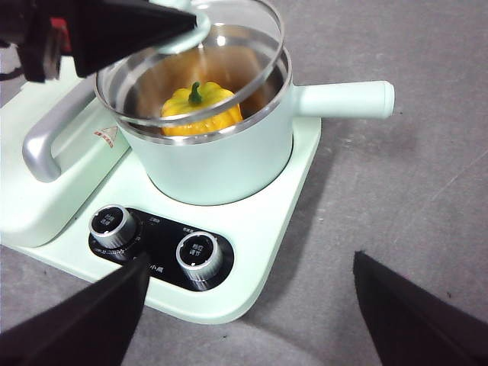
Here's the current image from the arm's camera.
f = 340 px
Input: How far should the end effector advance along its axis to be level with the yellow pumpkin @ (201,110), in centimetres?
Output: Roughly 13.3 cm ahead of the tips.
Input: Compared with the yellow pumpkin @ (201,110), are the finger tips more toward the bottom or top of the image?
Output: The finger tips are closer to the bottom edge than the yellow pumpkin @ (201,110).
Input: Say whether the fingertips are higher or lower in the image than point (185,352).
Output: In the image, the fingertips appear higher than point (185,352).
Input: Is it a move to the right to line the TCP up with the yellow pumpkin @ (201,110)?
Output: No
